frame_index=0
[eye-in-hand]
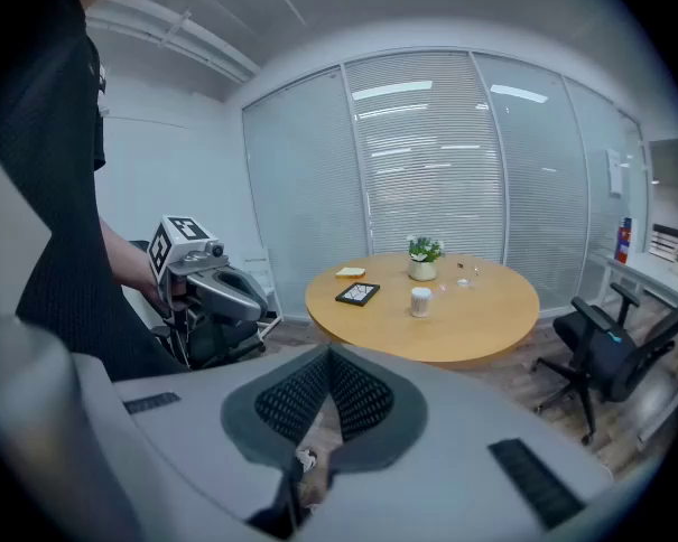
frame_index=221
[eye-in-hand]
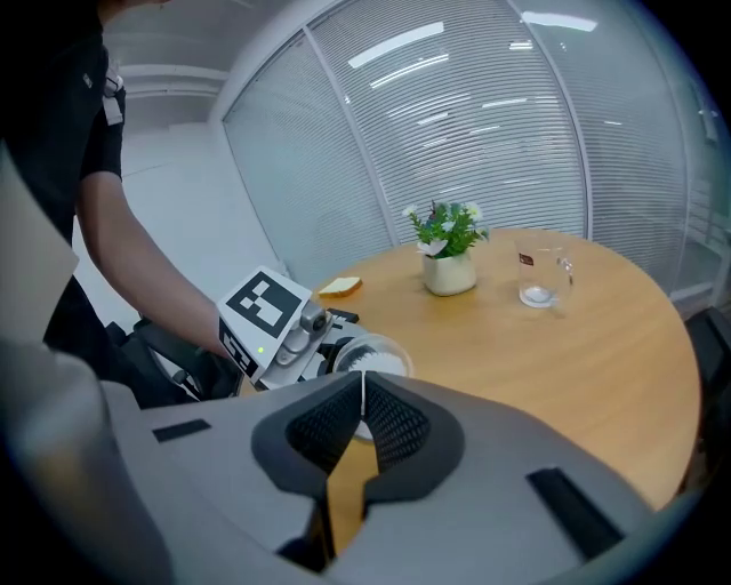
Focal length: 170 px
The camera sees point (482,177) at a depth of 634 millimetres.
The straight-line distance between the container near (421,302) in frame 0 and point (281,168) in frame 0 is 1532 millimetres.
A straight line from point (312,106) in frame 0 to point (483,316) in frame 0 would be 1777 millimetres long.
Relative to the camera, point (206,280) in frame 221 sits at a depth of 1007 millimetres.
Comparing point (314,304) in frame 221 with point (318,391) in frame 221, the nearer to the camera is point (318,391) in frame 221.
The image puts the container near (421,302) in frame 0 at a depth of 436 millimetres.
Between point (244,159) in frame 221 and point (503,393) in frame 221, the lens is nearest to point (503,393) in frame 221.
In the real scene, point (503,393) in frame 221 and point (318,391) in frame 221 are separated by 188 millimetres, point to point.
